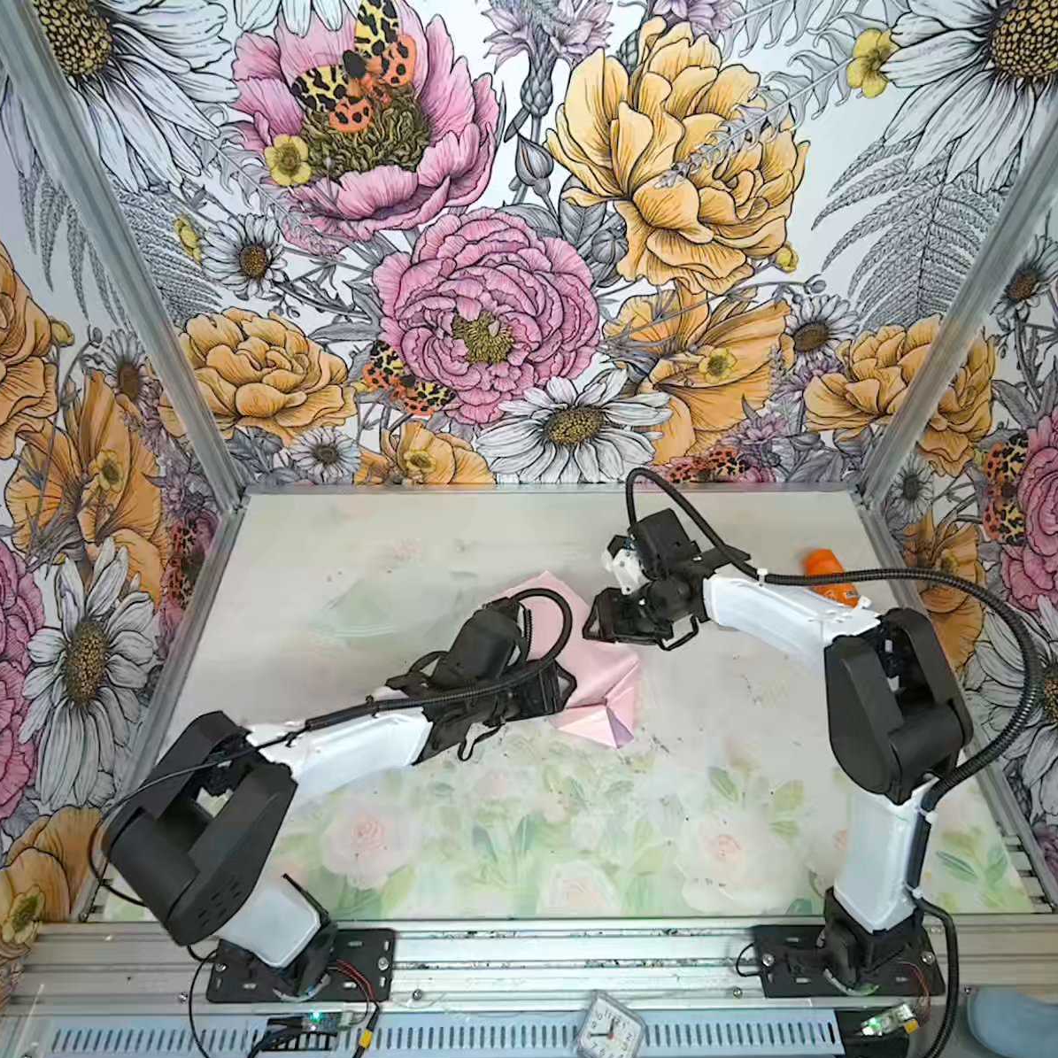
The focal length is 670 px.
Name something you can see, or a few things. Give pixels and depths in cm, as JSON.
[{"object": "blue grey cloth", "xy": [1004, 1025], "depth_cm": 69.6}, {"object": "small white clock", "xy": [607, 1030], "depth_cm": 69.6}, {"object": "aluminium front rail", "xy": [445, 969], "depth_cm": 76.5}]
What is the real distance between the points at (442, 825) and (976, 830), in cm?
67.5
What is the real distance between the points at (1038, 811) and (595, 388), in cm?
86.3
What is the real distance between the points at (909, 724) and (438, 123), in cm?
84.2
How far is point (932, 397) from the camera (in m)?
1.10
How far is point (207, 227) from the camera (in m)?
0.92
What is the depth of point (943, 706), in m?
0.54
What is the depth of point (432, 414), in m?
1.17
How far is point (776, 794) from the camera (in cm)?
87.9
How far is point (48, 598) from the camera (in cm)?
80.4
